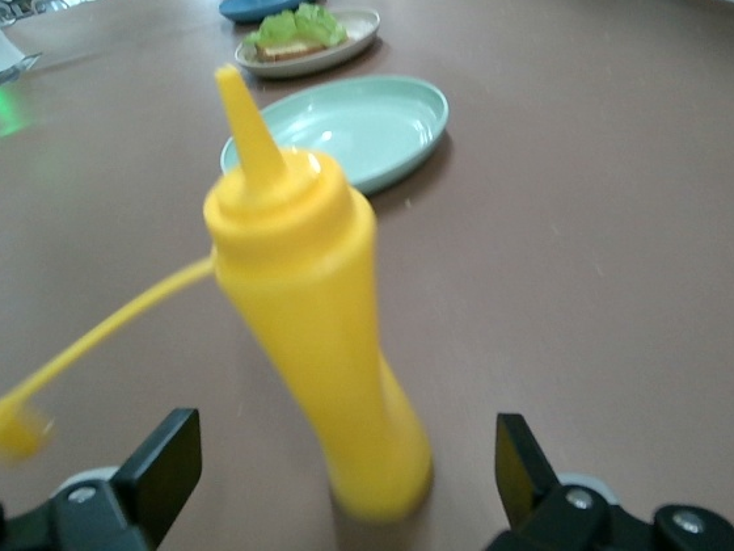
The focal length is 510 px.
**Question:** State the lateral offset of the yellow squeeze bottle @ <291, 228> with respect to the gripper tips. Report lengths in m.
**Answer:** left by 0.011 m

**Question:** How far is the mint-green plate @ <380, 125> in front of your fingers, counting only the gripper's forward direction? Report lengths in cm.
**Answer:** 31.3 cm

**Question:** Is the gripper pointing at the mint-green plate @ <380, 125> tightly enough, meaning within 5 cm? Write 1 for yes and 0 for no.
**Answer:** 0

